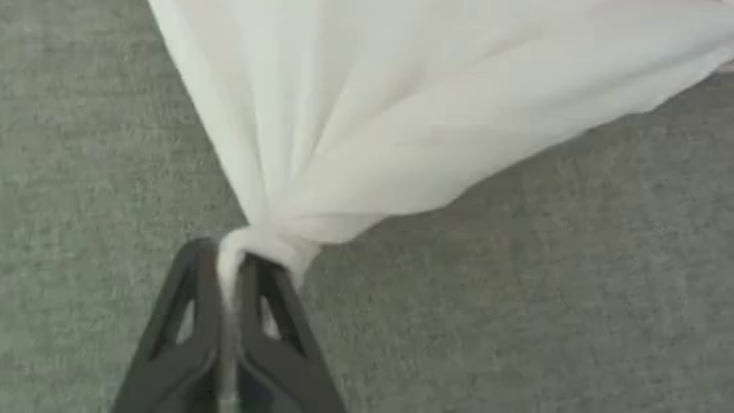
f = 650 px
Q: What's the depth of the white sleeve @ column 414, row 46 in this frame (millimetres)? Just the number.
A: 130
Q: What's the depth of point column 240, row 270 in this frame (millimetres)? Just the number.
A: 92
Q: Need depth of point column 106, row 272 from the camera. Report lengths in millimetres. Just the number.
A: 126
